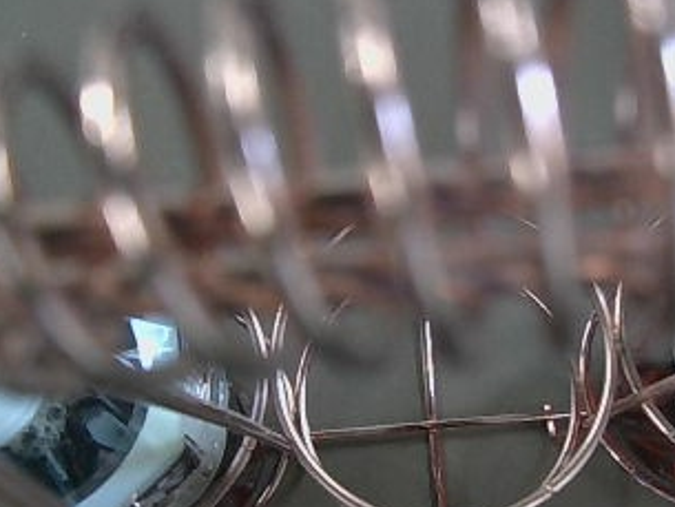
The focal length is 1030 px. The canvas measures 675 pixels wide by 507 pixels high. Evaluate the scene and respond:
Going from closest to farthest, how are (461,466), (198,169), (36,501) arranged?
(36,501) → (461,466) → (198,169)

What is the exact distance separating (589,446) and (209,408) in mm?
133

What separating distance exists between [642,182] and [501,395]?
254mm

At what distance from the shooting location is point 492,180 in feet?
0.38

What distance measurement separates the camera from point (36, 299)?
0.13 metres

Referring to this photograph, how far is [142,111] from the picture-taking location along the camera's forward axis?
1.344 ft

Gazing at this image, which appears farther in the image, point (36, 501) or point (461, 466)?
point (461, 466)

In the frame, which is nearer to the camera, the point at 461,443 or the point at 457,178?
the point at 457,178

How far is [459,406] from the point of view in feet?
1.19

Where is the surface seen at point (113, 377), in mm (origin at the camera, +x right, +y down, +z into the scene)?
(-29, 17, 142)

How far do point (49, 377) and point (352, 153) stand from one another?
0.891 feet

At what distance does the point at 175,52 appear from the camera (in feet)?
1.37

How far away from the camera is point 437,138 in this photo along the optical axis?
398mm

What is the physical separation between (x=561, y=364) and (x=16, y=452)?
0.20m

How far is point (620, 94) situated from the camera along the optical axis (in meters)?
0.40

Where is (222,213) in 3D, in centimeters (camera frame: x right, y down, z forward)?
(-1.3, -0.5, 12.3)

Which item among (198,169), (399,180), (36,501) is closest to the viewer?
(399,180)

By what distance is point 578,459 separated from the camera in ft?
1.07

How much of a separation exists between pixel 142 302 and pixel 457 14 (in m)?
0.31

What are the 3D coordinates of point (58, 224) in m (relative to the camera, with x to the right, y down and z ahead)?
(-0.032, -0.003, 0.128)

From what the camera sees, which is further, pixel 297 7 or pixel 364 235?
pixel 297 7

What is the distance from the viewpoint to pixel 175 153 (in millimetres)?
403

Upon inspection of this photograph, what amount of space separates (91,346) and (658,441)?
0.25m
